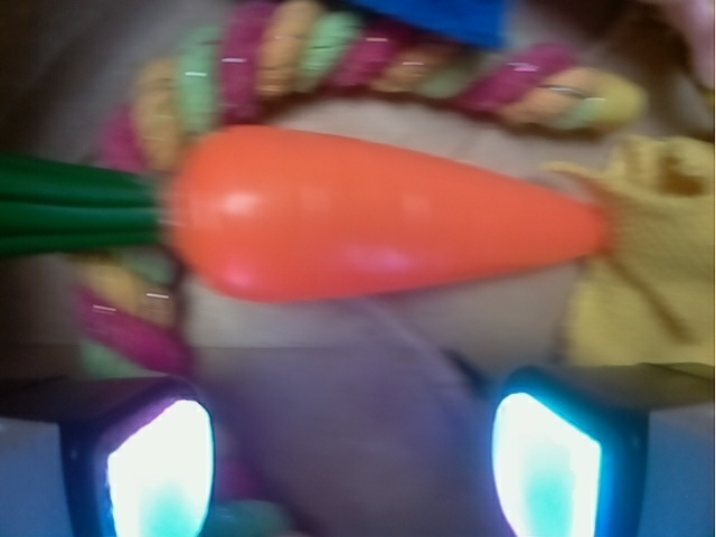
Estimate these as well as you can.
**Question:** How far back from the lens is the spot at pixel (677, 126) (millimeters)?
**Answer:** Approximately 78 mm.

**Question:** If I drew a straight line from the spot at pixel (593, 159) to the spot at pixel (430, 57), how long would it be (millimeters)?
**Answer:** Estimated: 44 mm.

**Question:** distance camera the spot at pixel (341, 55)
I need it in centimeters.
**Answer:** 7.2 cm.

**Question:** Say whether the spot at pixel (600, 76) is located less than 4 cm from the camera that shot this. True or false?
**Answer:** false

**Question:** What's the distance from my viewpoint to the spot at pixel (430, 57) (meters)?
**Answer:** About 0.073 m.

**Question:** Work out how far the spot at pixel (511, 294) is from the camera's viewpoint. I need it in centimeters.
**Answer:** Around 8.2 cm.

